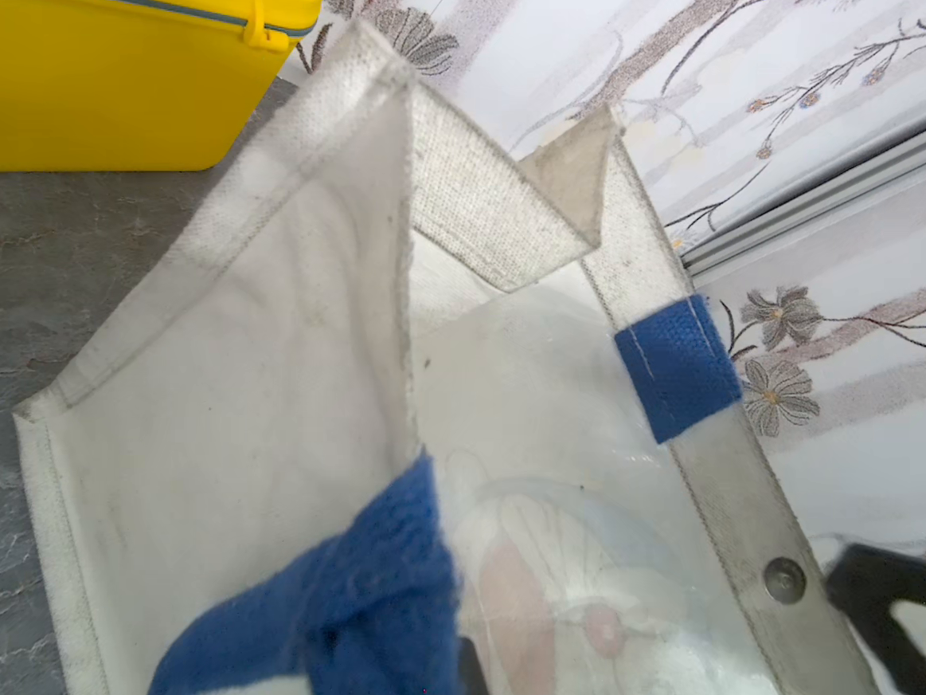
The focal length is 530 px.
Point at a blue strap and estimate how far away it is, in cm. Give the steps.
Pixel: (672, 347)
Opposite edges: (635, 388), (724, 348)
Apparent size = sqrt((724 - 635)^2 + (388 - 348)^2) = 98 px
Physical size: about 3.5 cm
Depth = focal length * physical size / apparent size = 530 * 3.5 / 98 = 18.9 cm
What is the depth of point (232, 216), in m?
0.132
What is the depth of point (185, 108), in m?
0.256
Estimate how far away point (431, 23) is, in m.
0.464
